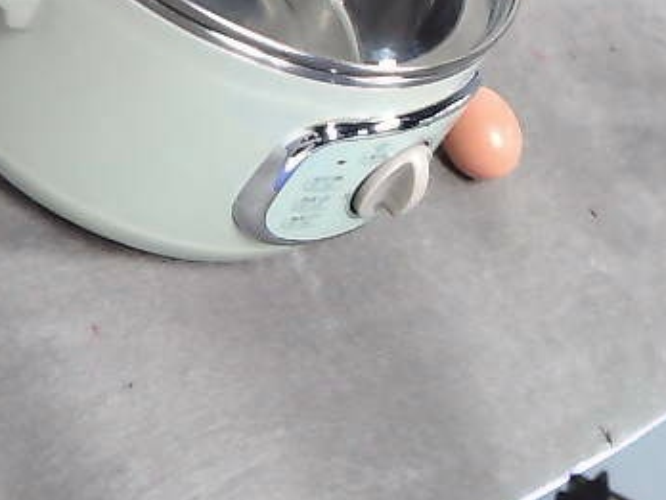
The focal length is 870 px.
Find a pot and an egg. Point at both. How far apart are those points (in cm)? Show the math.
Pot: pixel (219, 64), depth ≈ 27.7 cm
Egg: pixel (481, 144), depth ≈ 50.0 cm
Offset across the image ≈ 14.0 cm
Depth offset = 50.0 - 27.7 = 22.3 cm
Total distance = √(offset across the image² + depth offset²) = √(14.0² + 22.3²) = 26.3 cm
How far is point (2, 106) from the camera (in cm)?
31.9
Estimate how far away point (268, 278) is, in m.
0.42
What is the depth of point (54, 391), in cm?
34.1
